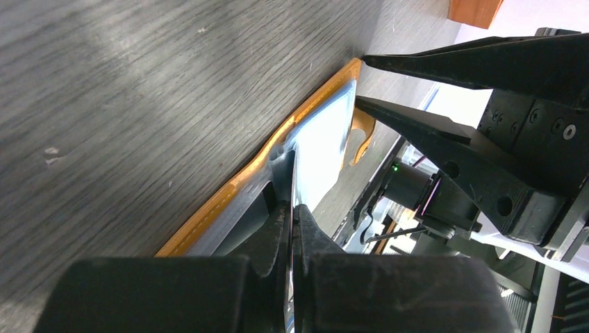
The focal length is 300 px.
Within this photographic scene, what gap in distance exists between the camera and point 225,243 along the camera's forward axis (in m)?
0.13

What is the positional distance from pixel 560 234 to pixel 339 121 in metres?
0.11

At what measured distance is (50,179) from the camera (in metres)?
0.06

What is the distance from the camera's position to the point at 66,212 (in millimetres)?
68

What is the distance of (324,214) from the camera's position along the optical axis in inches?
11.19

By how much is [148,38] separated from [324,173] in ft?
0.47

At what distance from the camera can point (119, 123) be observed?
6.9cm

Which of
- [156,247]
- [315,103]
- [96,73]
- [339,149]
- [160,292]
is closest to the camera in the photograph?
[160,292]

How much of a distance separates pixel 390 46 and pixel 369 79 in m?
0.03

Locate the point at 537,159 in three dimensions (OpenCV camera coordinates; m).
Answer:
(0.100, -0.004, 0.122)

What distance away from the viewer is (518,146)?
13.7 cm

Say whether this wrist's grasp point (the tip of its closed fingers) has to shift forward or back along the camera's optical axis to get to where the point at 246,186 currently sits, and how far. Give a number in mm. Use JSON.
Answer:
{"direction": "back", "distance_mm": 24}

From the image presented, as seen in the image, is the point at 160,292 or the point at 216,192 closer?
the point at 160,292

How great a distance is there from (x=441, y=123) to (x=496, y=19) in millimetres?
499

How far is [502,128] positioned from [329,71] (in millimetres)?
95

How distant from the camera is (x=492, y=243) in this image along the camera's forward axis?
1.260 feet

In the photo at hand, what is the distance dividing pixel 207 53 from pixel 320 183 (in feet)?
0.43

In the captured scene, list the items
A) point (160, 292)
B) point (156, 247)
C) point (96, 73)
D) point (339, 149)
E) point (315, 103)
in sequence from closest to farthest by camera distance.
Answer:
point (160, 292), point (96, 73), point (156, 247), point (315, 103), point (339, 149)

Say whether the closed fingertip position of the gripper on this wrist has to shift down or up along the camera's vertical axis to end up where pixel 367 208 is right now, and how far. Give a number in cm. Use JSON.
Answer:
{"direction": "down", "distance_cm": 4.4}

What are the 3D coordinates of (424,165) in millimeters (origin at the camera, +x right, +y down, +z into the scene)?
(225, -5, 516)

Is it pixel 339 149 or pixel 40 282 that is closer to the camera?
pixel 40 282

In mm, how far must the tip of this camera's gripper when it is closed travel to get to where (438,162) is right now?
78

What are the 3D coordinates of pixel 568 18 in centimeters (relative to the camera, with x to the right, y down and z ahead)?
(42.5, -23.3, 46.2)

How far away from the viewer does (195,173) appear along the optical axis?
0.10 metres

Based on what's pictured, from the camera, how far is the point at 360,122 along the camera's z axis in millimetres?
200

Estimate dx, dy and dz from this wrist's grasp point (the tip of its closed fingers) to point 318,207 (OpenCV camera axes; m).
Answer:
(0.023, 0.016, 0.106)

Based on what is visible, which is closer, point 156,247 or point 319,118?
point 156,247
